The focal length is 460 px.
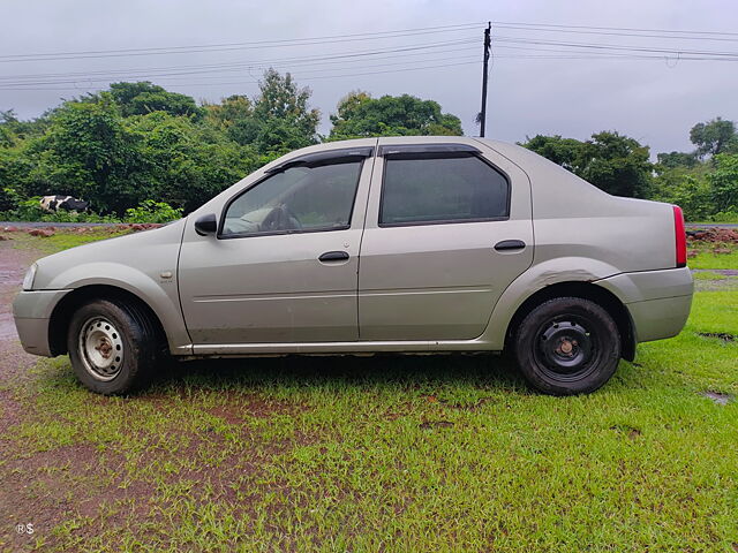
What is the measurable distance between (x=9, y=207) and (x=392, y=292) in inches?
844

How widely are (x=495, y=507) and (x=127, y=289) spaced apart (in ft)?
8.39

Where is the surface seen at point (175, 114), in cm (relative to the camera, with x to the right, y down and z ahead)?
(-1840, -1543, 4388)

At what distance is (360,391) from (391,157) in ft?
5.31

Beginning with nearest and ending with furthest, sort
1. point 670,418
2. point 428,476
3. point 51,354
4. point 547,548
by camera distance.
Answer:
point 547,548, point 428,476, point 670,418, point 51,354

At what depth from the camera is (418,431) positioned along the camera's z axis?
8.63ft

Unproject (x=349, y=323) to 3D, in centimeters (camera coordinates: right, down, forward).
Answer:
(-12, 30, 300)

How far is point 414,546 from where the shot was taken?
180cm

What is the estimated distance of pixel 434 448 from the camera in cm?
245

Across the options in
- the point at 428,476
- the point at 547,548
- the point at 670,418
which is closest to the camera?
the point at 547,548

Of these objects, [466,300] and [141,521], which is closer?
[141,521]

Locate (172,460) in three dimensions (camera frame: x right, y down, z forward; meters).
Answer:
(-1.04, 0.97, 2.43)

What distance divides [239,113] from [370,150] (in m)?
49.2

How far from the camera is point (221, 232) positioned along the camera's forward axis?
3.07 meters

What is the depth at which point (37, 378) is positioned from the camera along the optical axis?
3555mm

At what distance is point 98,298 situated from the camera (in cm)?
316

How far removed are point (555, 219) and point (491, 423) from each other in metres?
1.33

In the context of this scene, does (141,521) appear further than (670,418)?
No

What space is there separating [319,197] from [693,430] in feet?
8.51

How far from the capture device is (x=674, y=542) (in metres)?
1.79

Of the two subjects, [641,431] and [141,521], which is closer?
[141,521]

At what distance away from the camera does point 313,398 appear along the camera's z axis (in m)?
3.07

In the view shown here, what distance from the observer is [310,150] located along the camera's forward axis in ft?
10.9
